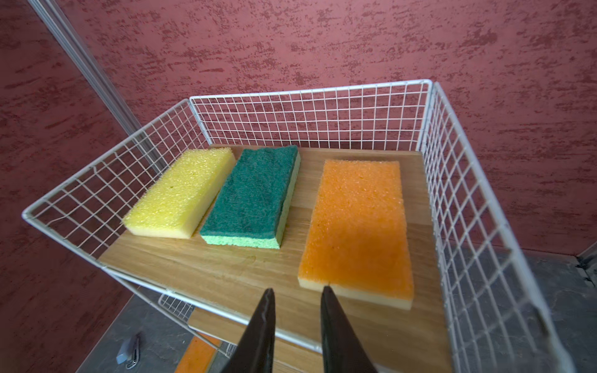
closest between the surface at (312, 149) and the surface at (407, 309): surface at (407, 309)
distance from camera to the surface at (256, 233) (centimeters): 16.4
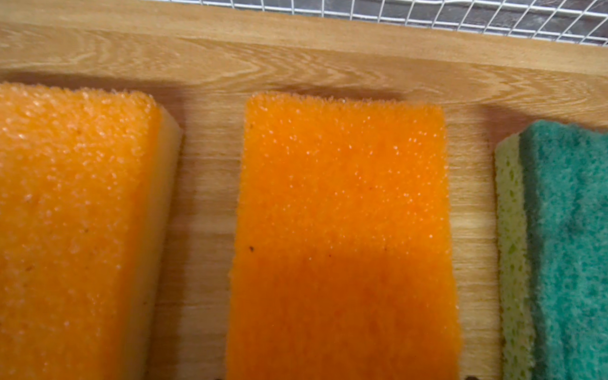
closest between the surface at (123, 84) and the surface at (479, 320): surface at (479, 320)
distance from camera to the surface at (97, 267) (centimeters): 9.2
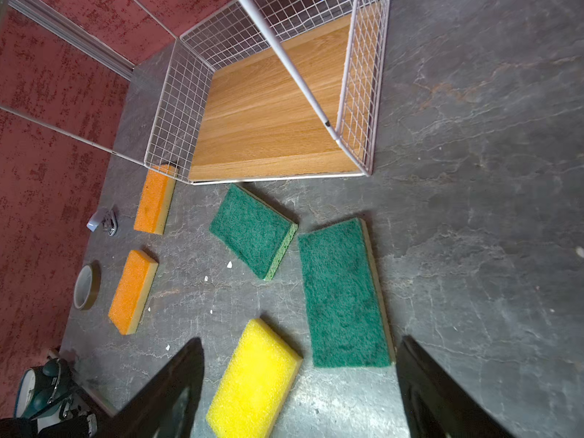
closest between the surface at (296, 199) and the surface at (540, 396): surface at (540, 396)
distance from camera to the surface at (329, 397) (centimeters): 23.3
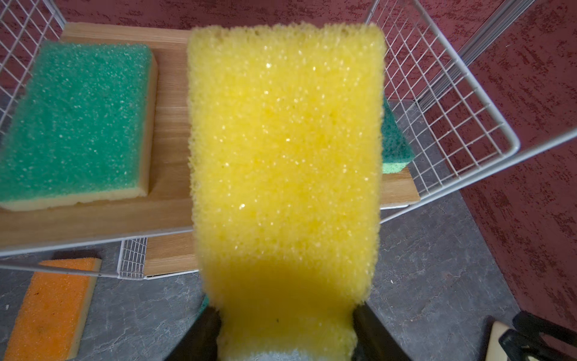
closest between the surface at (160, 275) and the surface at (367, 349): surface at (367, 349)
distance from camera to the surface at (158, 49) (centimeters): 19.0
